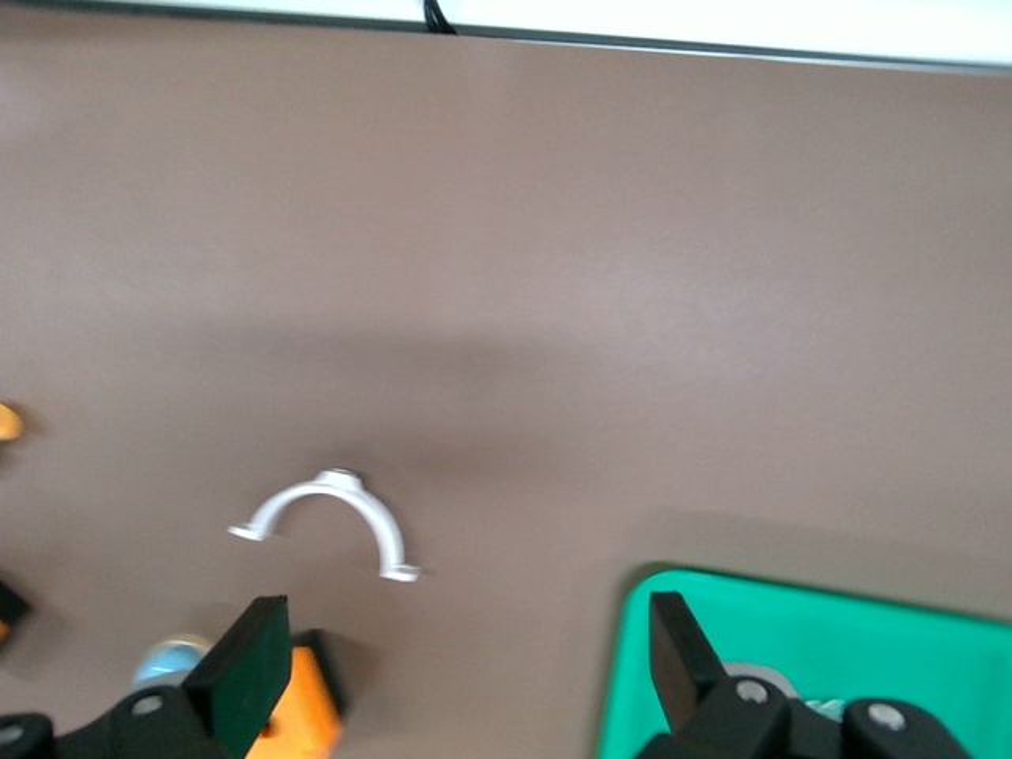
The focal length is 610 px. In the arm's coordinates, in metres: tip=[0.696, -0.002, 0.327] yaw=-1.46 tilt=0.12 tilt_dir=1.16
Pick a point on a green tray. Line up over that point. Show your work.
Green tray: pixel (838, 666)
Where the gripper would land: (536, 434)
Gap right in the image ≈ 0.236 m
Gap up in the image ≈ -0.186 m
Image right, in the arm's axes = (cos(yaw), sin(yaw)) = (cos(-1.46), sin(-1.46)) = (0.111, -0.994)
Image up, in the arm's axes = (-sin(yaw), cos(yaw)) = (0.994, 0.111)
Move = gap right × image right + gap up × image up = 0.236 × (0.111, -0.994) + (-0.186) × (0.994, 0.111) = (-0.159, -0.255) m
New position = tip + move = (0.696, -0.002) + (-0.159, -0.255) = (0.537, -0.257) m
Length of the move = √((-0.159)² + (-0.255)²) = 0.301 m
Lined up already (within 0.02 m)? 0.301 ≥ 0.02, so no
